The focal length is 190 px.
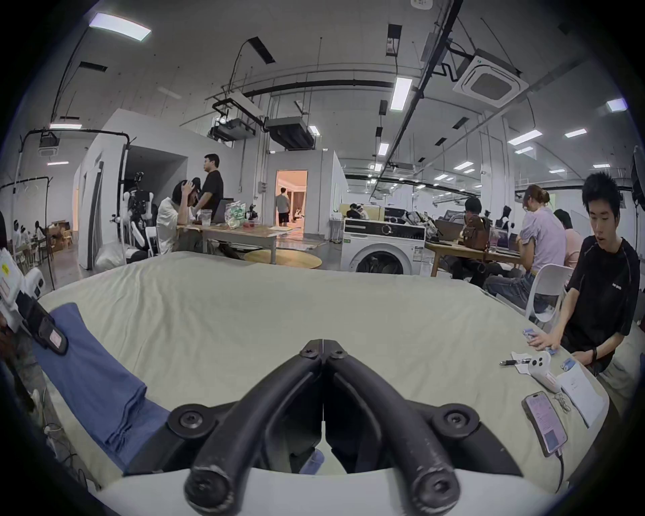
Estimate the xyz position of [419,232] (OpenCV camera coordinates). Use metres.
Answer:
(0.679, -0.176, 1.219)

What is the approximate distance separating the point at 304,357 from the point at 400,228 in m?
1.292

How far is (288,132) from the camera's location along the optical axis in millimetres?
4630

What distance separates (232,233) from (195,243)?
646mm

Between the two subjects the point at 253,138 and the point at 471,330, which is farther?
the point at 253,138

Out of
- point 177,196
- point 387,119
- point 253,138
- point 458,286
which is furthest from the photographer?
point 387,119

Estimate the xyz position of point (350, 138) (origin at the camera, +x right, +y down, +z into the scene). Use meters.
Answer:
(1.239, -5.252, 7.324)

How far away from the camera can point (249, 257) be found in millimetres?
1744

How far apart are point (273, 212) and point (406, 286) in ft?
20.299

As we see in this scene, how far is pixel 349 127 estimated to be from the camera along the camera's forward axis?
6.963 meters

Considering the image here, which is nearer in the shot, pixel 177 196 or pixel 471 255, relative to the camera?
pixel 471 255

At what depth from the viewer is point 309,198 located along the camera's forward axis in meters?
6.165

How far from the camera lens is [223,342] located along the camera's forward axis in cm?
36.4

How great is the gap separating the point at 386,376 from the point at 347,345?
0.120 m

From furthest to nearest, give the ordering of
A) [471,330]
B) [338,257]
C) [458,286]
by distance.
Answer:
[338,257]
[458,286]
[471,330]

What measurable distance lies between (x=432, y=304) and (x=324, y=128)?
28.637ft

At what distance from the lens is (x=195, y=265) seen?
34.73 inches

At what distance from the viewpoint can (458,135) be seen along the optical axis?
5.753 meters

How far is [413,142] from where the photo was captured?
6.972 metres

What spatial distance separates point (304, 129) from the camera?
4.743 metres

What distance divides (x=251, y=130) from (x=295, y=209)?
125.16 inches

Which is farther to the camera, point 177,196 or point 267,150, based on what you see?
point 267,150

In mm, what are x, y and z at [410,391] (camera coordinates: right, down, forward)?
(157, 237, 262)
